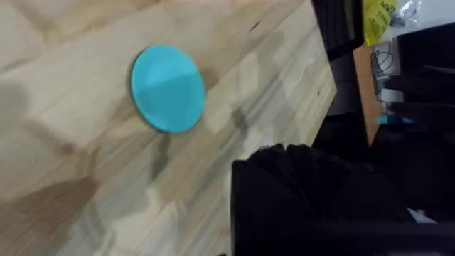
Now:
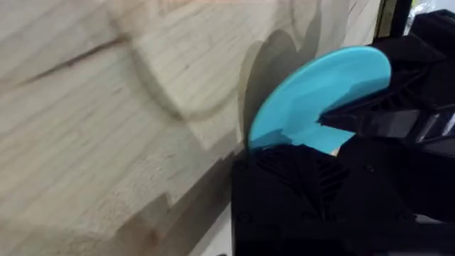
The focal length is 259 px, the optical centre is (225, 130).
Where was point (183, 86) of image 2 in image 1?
[71, 76]
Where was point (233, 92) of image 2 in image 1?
[114, 80]
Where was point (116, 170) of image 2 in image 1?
[37, 109]
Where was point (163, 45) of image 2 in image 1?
[54, 59]
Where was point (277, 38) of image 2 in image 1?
[150, 52]
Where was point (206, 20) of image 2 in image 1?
[79, 48]
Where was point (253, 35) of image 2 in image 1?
[123, 51]
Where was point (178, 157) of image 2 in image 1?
[77, 110]
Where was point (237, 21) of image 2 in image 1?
[105, 46]
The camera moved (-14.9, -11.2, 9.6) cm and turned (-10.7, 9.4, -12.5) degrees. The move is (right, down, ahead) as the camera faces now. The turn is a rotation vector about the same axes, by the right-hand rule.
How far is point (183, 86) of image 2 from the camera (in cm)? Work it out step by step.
Same point in image 1: (71, 76)
Lens distortion: small
With the camera's turn undone = (71, 76) rotated by (10.7, -9.4, 12.5) degrees = (17, -33)
Shift in x = 17 - 183 = -166 px
Pixels from centre = 17 - 225 = -208 px
Depth = (focal length · move right - pixels from centre · move ahead) / shift = (259 · (-14.9) - (-208) · 9.6) / (-166) = (-3859.1 - (-1996.8)) / (-166) = -1862.3 / (-166) = 11.2 cm
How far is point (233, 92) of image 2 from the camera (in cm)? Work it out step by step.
Same point in image 1: (114, 80)
Lens distortion: small
With the camera's turn undone = (114, 80) rotated by (10.7, -9.4, 12.5) degrees = (72, -12)
Shift in x = 72 - 233 = -161 px
Pixels from centre = 72 - 225 = -153 px
Depth = (focal length · move right - pixels from centre · move ahead) / shift = (259 · (-14.9) - (-153) · 9.6) / (-161) = (-3859.1 - (-1468.8)) / (-161) = -2390.3 / (-161) = 14.8 cm
